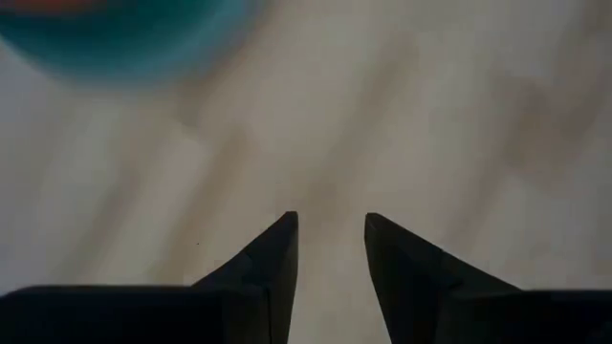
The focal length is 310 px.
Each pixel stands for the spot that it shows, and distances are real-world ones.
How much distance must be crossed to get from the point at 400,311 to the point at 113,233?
26.7 centimetres

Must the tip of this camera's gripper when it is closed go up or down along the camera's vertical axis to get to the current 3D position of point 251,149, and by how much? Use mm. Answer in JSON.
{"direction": "up", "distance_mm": 41}

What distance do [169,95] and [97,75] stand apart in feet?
0.20

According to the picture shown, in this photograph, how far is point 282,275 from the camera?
70 millimetres

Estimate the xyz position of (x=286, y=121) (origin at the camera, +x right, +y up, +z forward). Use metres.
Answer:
(-0.019, 0.046, 0.264)

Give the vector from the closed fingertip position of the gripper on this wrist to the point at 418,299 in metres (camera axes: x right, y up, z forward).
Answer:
(0.014, -0.008, -0.042)

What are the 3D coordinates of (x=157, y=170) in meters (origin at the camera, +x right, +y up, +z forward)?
(-0.129, 0.004, 0.264)

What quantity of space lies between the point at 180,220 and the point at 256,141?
9.3cm

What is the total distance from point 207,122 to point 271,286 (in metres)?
0.23

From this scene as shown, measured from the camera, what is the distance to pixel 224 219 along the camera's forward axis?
26.3 cm

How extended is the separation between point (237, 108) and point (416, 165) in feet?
0.52

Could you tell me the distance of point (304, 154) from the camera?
0.864 ft

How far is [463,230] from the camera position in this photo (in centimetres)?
26.2

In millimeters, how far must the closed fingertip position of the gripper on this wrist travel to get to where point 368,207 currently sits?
159

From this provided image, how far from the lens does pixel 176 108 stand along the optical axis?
0.866 ft

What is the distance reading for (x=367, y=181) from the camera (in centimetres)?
26.3

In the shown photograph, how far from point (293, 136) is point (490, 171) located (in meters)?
0.17

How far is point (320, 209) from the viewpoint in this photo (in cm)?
26.3

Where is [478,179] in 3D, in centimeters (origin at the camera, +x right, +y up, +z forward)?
(14.5, -0.3, 26.3)

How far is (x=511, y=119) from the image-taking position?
10.35 inches

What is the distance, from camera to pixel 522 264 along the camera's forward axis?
262 millimetres

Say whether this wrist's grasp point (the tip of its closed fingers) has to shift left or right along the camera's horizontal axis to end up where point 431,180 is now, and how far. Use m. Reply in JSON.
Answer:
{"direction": "right", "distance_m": 0.095}
